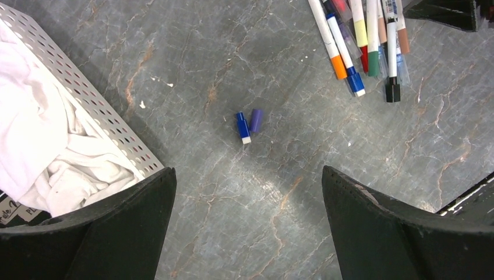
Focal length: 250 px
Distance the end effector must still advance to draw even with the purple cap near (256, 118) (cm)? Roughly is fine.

Approx. 15 cm.

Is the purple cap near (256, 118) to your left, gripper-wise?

no

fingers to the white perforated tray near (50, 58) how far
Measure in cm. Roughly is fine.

29 cm in a straight line.

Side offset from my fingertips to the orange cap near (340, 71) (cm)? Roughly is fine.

It's 12 cm to the right.

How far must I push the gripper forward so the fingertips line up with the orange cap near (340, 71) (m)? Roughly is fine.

0.20 m along the approach axis.

